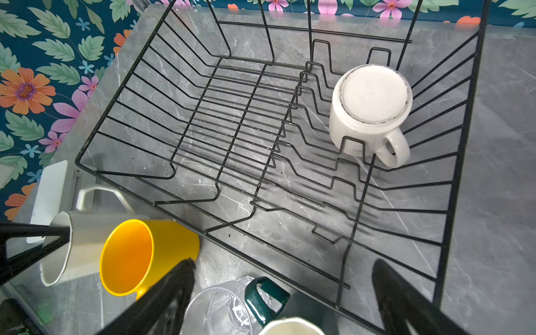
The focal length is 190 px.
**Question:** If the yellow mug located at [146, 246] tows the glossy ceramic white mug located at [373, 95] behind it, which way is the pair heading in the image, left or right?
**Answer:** left

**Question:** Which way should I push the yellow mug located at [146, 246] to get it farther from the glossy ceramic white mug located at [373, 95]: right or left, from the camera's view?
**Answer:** left

